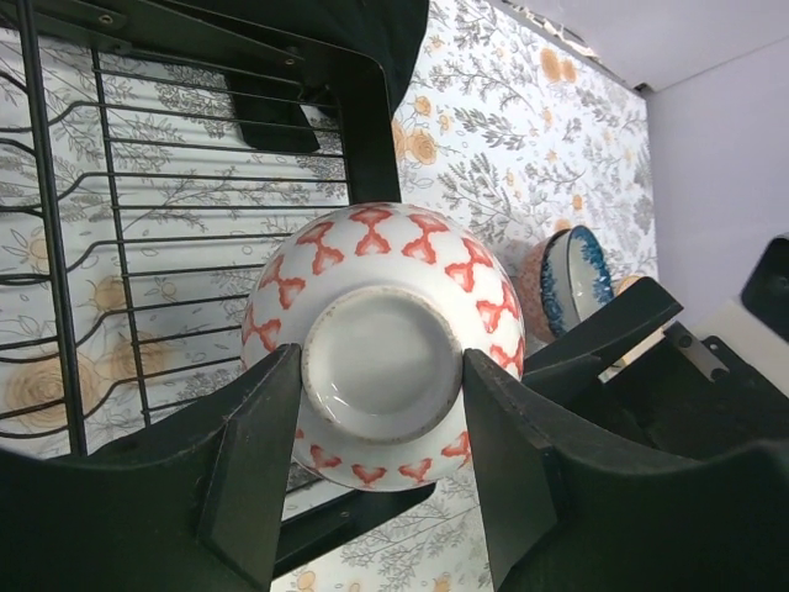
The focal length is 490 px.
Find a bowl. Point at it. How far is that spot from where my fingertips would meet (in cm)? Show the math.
Where the fingertips would meet: pixel (380, 359), depth ≈ 14.9 cm
Bowl: pixel (382, 284), depth ≈ 15.0 cm
Ahead = object depth - fingertip depth = 15.0 - 14.9 = 0.1 cm
Right of the fingertips ≈ 0.1 cm
Down from the fingertips ≈ -2.3 cm
Distance = sqrt(ahead^2 + right^2 + down^2) = sqrt(0.1^2 + 0.1^2 + (-2.3)^2) = 2.3 cm
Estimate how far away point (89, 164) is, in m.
0.259
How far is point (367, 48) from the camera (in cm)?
32.9
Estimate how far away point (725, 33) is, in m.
0.621
